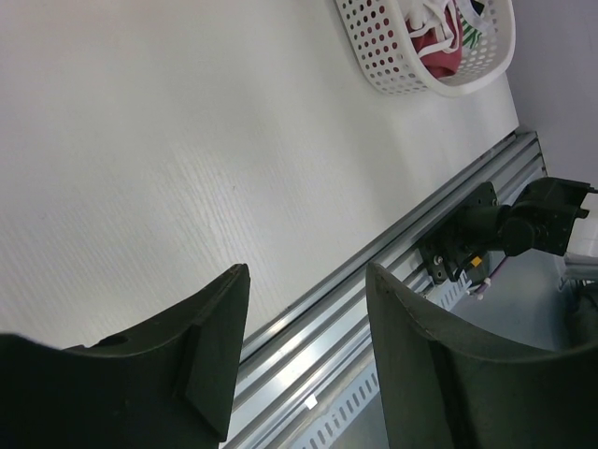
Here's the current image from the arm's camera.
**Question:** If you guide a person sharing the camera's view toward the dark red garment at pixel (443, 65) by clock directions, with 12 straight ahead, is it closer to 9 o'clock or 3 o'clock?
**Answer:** 3 o'clock

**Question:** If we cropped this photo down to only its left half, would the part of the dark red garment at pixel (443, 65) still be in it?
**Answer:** no

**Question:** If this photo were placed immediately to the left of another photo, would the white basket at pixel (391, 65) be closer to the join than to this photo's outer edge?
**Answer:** yes

